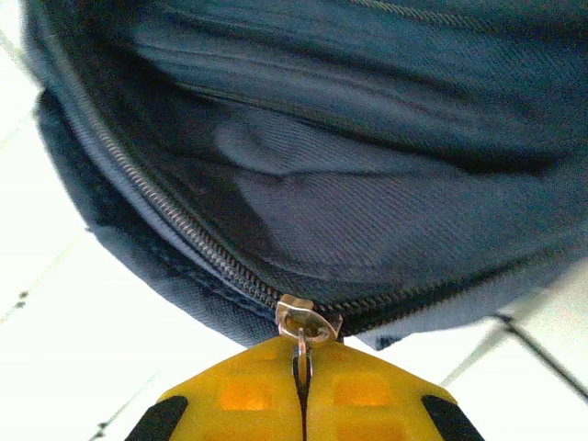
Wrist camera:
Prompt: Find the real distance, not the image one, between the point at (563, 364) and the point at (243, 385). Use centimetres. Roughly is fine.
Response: around 15 centimetres

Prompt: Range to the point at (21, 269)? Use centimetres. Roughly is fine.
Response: around 24 centimetres

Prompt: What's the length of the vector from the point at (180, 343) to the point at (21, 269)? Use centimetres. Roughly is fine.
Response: around 13 centimetres

